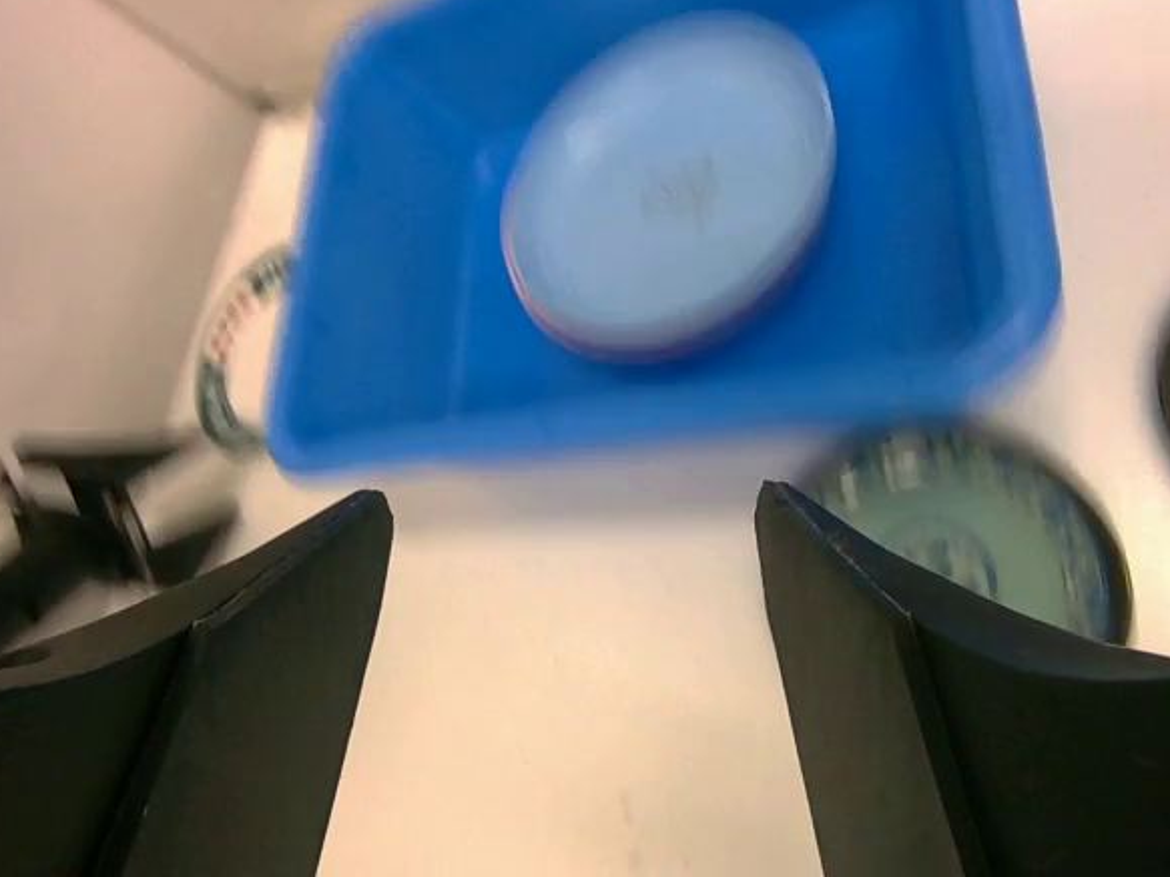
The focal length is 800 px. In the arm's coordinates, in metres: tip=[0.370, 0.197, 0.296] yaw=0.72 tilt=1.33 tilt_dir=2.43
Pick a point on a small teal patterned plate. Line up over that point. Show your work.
Small teal patterned plate: pixel (968, 504)
Spot straight below the gripper: (888, 645)
Gap right in the picture ≈ 0.045 m
Gap up in the picture ≈ 0.056 m
Picture right, in the arm's axes = (cos(yaw), sin(yaw)) = (cos(0.72), sin(0.72)) = (0.752, 0.659)
Picture up, in the arm's axes = (-sin(yaw), cos(yaw)) = (-0.659, 0.752)
Move = gap right · picture right + gap up · picture up = 0.045 · (0.752, 0.659) + 0.056 · (-0.659, 0.752) = (-0.003, 0.072) m
Goal = tip + move = (0.370, 0.197) + (-0.003, 0.072) = (0.367, 0.269) m
Length of the move = √((-0.003)² + 0.072²) = 0.072 m
Already lined up (within 0.02 m)? 0.072 ≥ 0.02, so no
